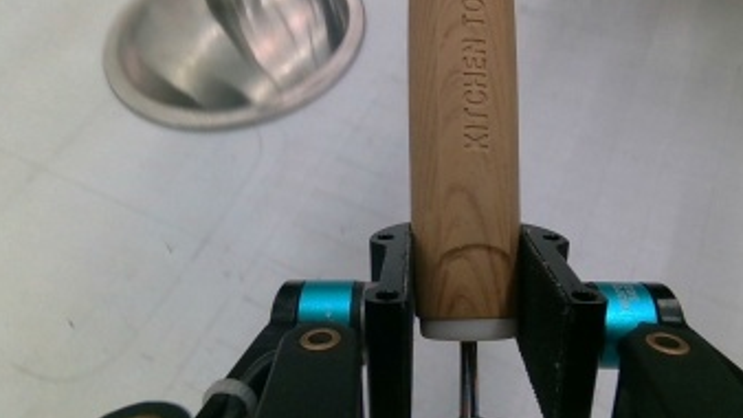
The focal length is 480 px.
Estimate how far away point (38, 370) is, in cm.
18.6
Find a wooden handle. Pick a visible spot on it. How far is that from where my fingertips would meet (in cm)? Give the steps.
Where the fingertips would meet: pixel (458, 273), depth ≈ 11.4 cm
Wooden handle: pixel (460, 7), depth ≈ 9.3 cm
Forward = object depth - fingertip depth = 9.3 - 11.4 = -2.1 cm
Right of the fingertips ≈ -0.1 cm
Down from the fingertips ≈ -5.3 cm
Straight-line distance = √(forward² + right² + down²) = √((-2.1)² + (-0.1)² + (-5.3)²) = 5.7 cm
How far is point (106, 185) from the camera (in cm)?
22.7
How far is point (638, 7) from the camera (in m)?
0.278
